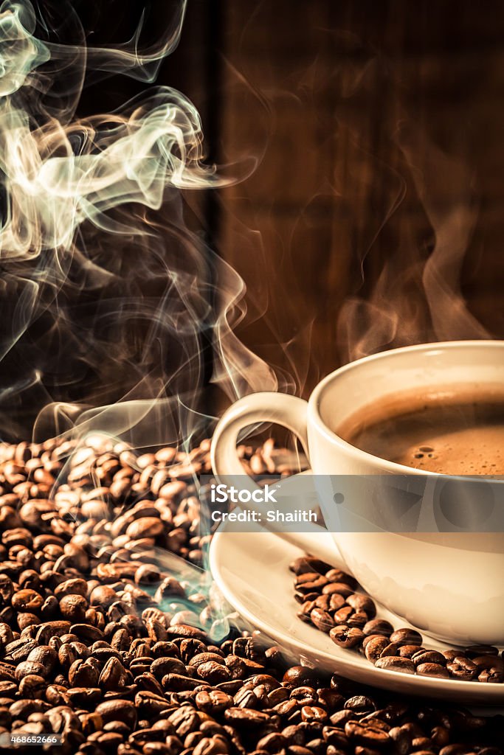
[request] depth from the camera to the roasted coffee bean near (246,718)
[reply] 29.0 cm
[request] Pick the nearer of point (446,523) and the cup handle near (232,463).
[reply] point (446,523)
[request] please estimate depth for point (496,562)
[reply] 28.9 cm
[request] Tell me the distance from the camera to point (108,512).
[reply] 40.6 cm
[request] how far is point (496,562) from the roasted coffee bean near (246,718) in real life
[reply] 6.8 cm
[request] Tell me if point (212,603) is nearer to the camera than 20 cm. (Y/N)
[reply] N
